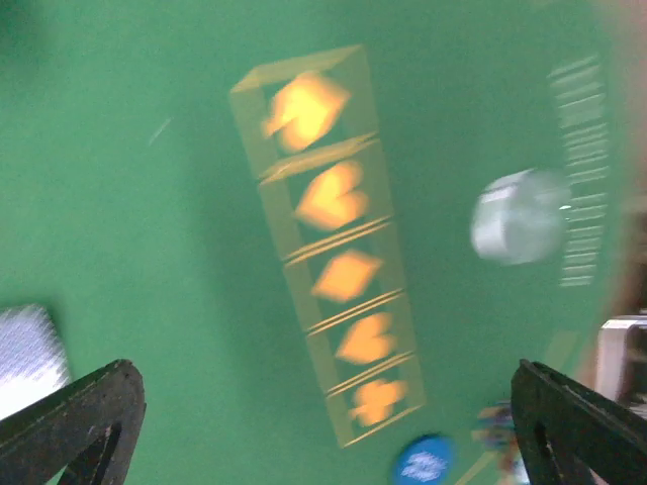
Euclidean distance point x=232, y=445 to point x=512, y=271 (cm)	20.9
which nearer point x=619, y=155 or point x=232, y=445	point x=232, y=445
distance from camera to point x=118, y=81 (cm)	15.8
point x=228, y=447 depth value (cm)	21.8
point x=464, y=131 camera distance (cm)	22.7
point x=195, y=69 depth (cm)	16.8
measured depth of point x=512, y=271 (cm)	26.9
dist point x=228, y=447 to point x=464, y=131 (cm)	22.3
